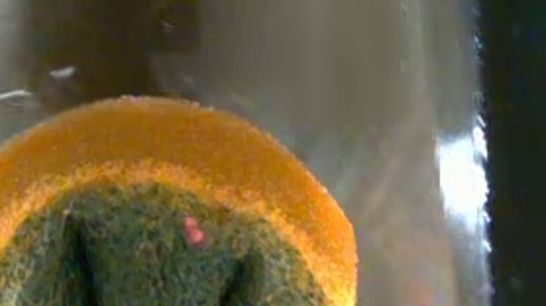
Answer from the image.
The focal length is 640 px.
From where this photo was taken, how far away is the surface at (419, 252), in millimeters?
I'd say 206 millimeters.
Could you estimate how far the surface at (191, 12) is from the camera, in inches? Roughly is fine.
The depth is 6 inches.
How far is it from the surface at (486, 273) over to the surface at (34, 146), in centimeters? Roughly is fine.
roughly 17 centimeters
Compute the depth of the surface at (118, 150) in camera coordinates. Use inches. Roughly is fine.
Roughly 3 inches.
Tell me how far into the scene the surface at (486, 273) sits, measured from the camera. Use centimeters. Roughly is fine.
21 centimeters.
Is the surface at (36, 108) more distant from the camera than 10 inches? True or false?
False
